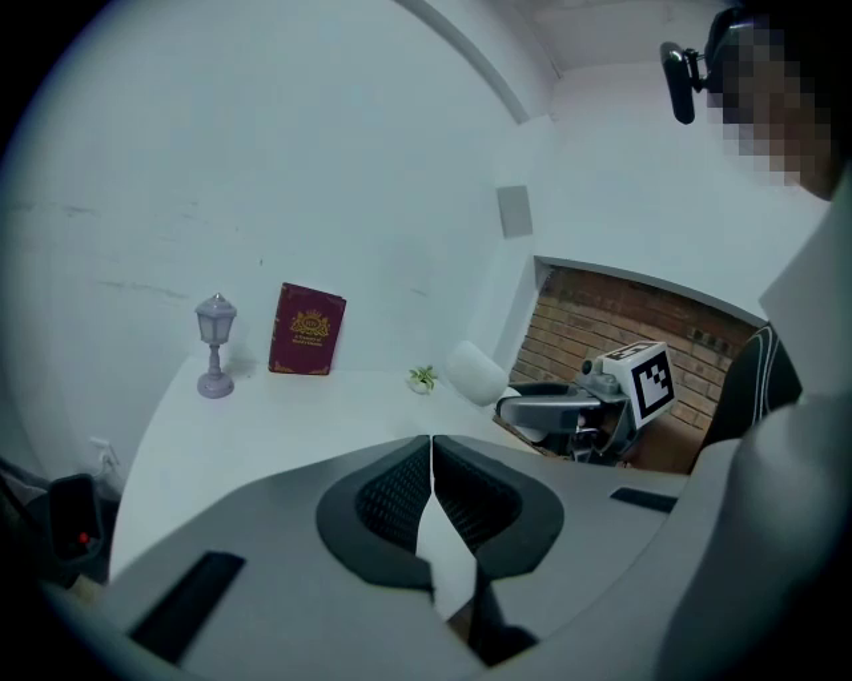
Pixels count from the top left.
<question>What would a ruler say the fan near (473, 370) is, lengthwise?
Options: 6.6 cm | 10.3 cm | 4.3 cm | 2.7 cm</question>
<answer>6.6 cm</answer>
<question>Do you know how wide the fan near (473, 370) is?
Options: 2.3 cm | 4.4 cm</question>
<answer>4.4 cm</answer>
